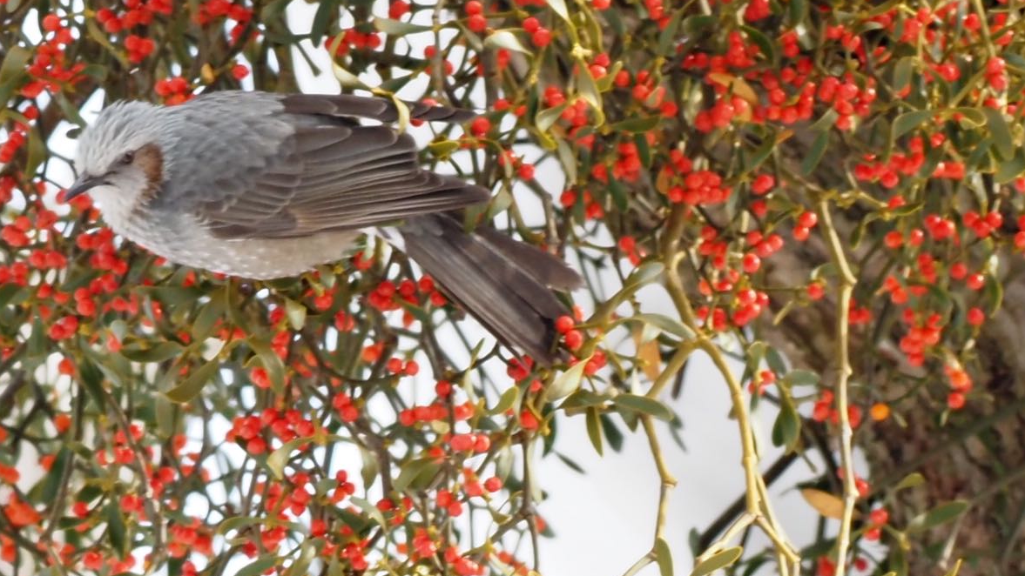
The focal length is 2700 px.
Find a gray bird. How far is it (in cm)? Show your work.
Pixel: (308, 199)
Opposite edges: (84, 135), (579, 277)
Span in the image = √((579 - 84)² + (277 - 135)²) = 515 px
Actual span ≈ 25.5 cm
Distance from the camera = focal length × actual span / span in the image = 2700 × 25.5 / 515 = 133.7 cm
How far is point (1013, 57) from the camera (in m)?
1.407
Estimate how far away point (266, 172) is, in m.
1.329
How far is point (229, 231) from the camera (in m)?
1.332
